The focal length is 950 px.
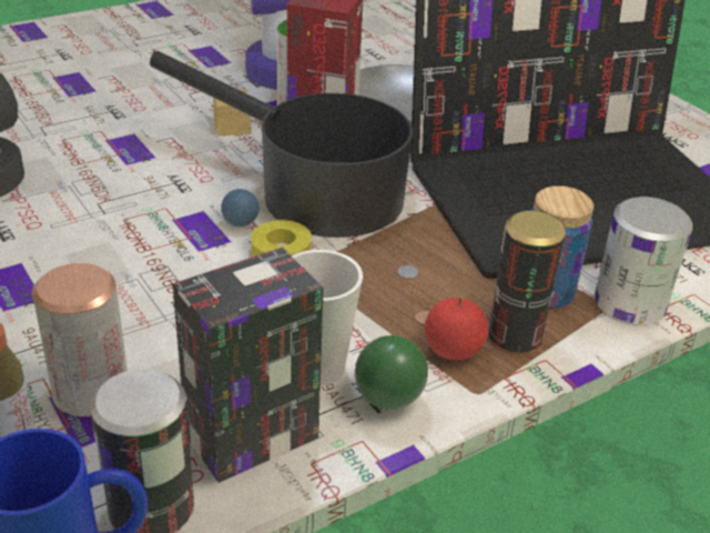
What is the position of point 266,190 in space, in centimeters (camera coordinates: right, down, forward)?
(-10.0, -8.7, 108.1)

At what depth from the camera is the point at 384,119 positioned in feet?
3.69

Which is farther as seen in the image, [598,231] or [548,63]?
[548,63]

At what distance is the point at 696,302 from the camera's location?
99.0cm

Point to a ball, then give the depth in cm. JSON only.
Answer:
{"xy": [240, 208], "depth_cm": 103.6}

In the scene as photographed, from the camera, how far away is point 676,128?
1.31 metres

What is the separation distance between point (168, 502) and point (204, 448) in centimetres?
7.8

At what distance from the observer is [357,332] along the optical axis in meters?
0.93

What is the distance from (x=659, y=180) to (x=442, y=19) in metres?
0.33

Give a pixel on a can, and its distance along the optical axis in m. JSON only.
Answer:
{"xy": [525, 281], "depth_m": 0.855}

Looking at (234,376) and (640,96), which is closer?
(234,376)

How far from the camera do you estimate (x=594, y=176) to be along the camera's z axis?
1164 mm

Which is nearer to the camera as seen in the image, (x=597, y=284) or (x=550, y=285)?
(x=550, y=285)

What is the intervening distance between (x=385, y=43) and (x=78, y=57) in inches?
18.44

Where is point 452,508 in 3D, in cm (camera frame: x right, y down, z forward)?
(18.2, 45.2, 177.6)

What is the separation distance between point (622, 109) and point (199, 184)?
1.808 feet

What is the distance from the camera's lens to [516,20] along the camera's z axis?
112.6cm

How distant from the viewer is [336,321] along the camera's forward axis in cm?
81.3

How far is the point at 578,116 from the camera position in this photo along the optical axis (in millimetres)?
1212
